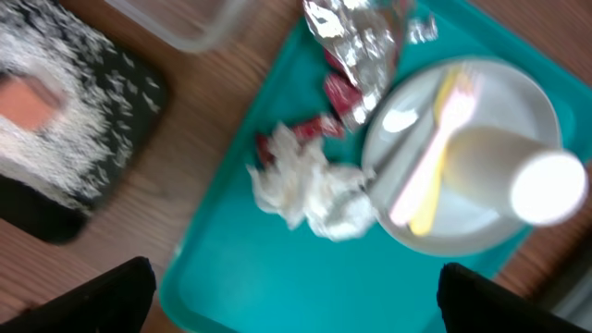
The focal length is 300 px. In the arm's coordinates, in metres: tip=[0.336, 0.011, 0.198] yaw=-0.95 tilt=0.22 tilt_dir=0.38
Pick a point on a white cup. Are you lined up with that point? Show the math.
White cup: pixel (519, 176)
Spot straight below the gripper: (285, 165)
Offset right in the picture ≈ 0.165 m
Offset up in the picture ≈ 0.001 m
Picture right, in the arm's axes = (cos(yaw), sin(yaw)) = (cos(-0.95), sin(-0.95)) = (0.582, -0.813)
Picture up, in the arm's axes = (-sin(yaw), cos(yaw)) = (0.813, 0.582)
Move = offset right × picture right + offset up × picture up = 0.165 × (0.582, -0.813) + 0.001 × (0.813, 0.582) = (0.097, -0.134) m
Target = tip + move = (0.336, 0.011) + (0.097, -0.134) = (0.433, -0.123) m
Distance to move = √(0.097² + (-0.134)²) = 0.165 m
Lined up (within 0.02 m)? 0.165 ≥ 0.02, so no
